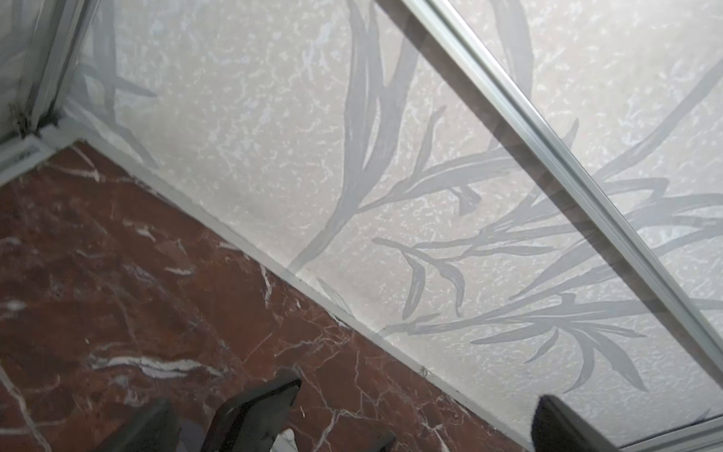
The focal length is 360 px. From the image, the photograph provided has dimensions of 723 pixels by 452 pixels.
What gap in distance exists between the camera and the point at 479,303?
24.29 inches

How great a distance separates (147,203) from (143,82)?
143 millimetres

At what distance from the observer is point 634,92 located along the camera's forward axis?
415 mm

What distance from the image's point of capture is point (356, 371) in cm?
55.5

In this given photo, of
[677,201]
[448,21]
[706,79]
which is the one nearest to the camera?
[448,21]

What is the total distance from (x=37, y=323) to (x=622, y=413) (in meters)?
0.970

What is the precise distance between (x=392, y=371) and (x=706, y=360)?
558 mm

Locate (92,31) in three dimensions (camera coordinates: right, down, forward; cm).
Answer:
(-31.7, -21.3, 40.8)

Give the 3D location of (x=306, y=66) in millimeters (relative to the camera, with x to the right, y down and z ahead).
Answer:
(-66, -178, 419)

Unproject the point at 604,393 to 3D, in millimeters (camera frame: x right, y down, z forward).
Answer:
(477, 308, 729)

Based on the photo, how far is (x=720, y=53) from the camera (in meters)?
0.387

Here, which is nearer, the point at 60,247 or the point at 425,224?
the point at 60,247

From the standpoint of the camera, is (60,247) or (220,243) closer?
(60,247)

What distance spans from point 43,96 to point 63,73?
36 mm

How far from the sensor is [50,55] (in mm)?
396

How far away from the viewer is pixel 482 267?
57.4 cm

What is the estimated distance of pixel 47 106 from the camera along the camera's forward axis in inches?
17.18

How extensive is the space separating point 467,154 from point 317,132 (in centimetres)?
19.8

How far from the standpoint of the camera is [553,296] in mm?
598

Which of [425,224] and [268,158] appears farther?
[425,224]

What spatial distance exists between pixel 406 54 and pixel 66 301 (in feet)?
1.387

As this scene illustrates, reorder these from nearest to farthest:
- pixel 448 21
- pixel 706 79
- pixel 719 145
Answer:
pixel 448 21
pixel 706 79
pixel 719 145

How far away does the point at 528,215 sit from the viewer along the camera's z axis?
1.692ft
